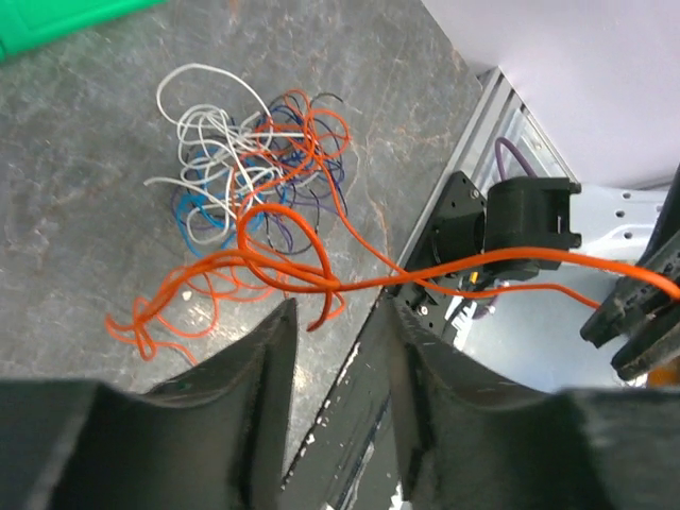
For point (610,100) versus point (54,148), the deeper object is point (610,100).
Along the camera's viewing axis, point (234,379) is 0.079 m out.
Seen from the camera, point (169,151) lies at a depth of 0.318 m.
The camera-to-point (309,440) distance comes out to 0.352 m.
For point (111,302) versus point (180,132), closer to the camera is point (111,302).
